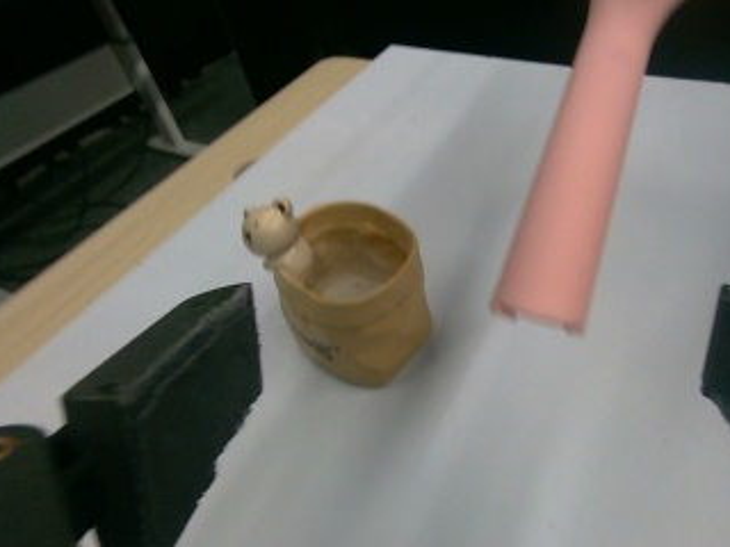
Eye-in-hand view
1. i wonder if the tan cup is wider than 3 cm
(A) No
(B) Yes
(B)
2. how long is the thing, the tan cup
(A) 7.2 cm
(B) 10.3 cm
(B)
